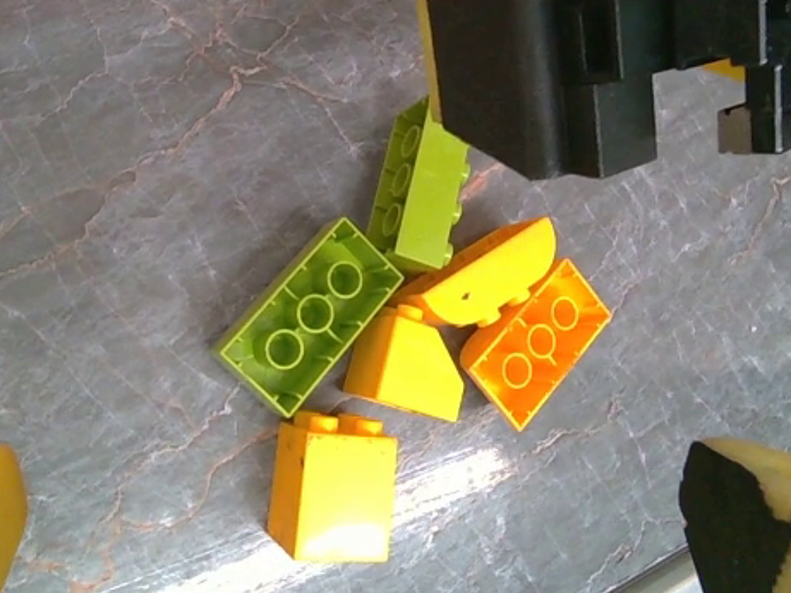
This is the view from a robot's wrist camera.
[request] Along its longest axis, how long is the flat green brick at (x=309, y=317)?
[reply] It's about 6.4 cm long.
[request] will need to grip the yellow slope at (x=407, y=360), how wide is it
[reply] Close to 3.7 cm.
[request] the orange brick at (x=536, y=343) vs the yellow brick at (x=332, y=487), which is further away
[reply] The orange brick is more distant.
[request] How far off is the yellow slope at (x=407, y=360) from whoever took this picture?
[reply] The yellow slope at (x=407, y=360) sits about 22.7 cm away.
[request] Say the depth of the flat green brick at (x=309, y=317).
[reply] Roughly 23.6 cm.
